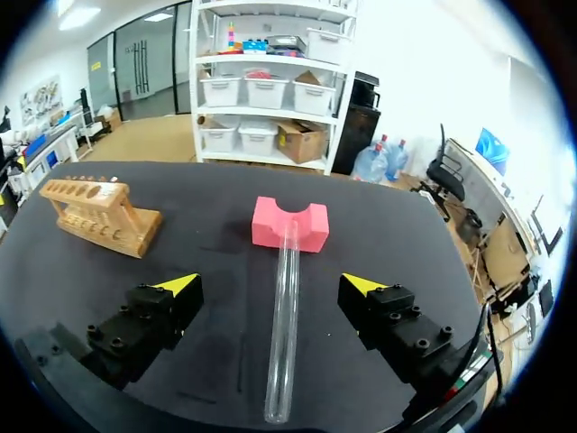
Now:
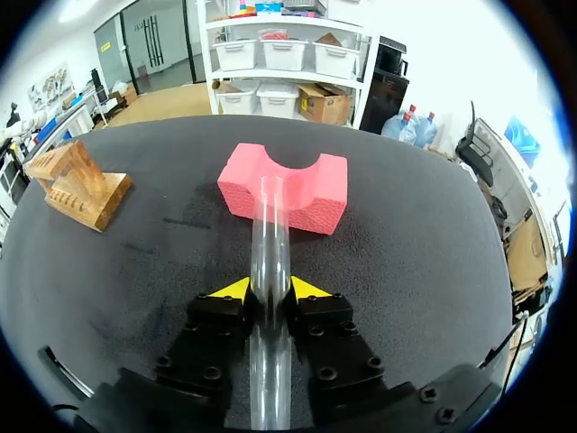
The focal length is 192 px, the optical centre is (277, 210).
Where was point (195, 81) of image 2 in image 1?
[177, 112]
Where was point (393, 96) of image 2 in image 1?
[365, 128]
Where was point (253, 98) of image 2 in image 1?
[235, 134]
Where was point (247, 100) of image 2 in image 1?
[229, 136]
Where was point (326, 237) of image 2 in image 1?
[315, 254]
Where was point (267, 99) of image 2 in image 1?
[248, 136]
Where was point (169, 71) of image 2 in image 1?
[152, 99]
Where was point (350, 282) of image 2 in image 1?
[335, 282]
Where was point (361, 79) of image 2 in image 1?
[335, 115]
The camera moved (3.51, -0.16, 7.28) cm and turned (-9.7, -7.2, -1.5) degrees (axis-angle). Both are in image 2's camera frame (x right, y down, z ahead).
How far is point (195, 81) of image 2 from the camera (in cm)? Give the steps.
In image 1: (177, 112)
Lens distortion: too large to triangulate
Depth ≈ 258.5 cm
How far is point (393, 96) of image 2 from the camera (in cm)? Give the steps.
In image 1: (365, 128)
Lens distortion: too large to triangulate
Depth ≈ 111.4 cm
